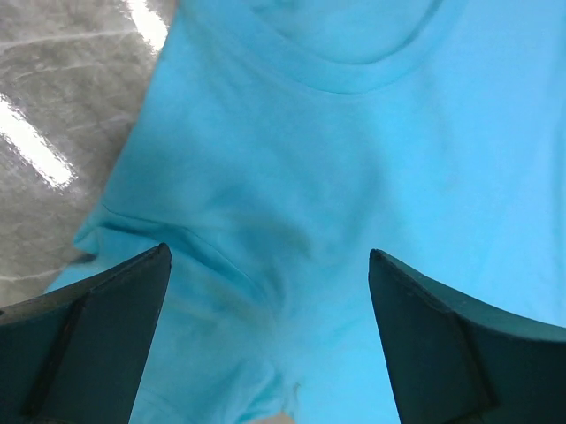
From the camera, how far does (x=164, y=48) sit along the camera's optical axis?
164 millimetres

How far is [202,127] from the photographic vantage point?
181 millimetres

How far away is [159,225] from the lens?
188 millimetres

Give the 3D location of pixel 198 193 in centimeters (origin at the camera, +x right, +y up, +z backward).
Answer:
(-4.6, 1.2, -19.1)

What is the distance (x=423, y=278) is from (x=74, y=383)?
3.91 inches

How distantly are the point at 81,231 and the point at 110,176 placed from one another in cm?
3.2

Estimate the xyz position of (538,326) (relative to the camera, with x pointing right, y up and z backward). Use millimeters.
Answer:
(53, -23, -71)

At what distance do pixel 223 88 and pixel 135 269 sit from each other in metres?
0.107

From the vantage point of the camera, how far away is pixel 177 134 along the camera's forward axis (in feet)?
0.584

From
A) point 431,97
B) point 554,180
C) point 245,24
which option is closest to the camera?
point 245,24

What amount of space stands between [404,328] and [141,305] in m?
0.088

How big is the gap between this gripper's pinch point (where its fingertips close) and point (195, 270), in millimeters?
72

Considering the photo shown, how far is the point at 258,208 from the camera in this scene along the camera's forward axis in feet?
0.679

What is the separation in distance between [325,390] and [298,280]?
0.361 ft

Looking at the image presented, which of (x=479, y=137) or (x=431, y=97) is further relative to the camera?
(x=479, y=137)

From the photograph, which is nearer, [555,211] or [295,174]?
[295,174]

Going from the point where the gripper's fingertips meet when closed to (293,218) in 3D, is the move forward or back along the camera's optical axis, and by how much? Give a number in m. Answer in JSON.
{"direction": "forward", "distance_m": 0.069}

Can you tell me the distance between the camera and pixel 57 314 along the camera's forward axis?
7.8 centimetres

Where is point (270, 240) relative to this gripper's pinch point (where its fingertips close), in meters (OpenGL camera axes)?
(-0.001, 0.001, -0.067)

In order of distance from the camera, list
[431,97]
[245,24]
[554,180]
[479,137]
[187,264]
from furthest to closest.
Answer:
[554,180], [479,137], [431,97], [187,264], [245,24]

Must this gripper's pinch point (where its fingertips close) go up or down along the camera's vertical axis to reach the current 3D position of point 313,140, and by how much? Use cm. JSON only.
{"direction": "up", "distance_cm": 6.2}

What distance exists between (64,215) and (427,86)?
8.92 inches

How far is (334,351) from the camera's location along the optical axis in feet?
0.877

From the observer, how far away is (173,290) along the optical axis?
7.96 inches

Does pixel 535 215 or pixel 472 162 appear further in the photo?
pixel 535 215

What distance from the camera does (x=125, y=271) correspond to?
0.111 m

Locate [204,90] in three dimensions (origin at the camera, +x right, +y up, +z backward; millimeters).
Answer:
(-39, 63, -176)
